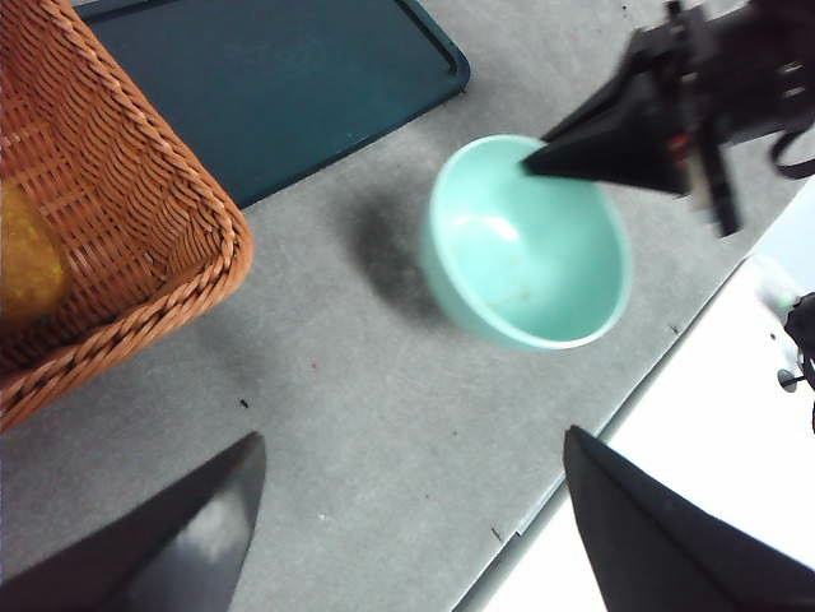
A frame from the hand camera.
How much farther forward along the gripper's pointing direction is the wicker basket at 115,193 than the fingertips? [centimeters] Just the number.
20.2

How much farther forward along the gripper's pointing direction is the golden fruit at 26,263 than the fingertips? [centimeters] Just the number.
13.0

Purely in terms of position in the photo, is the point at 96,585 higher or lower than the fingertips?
lower

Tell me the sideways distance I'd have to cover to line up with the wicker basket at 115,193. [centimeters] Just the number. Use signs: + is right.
-16.0

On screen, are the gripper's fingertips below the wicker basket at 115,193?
yes

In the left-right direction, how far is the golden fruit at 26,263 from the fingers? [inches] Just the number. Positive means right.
-6.5

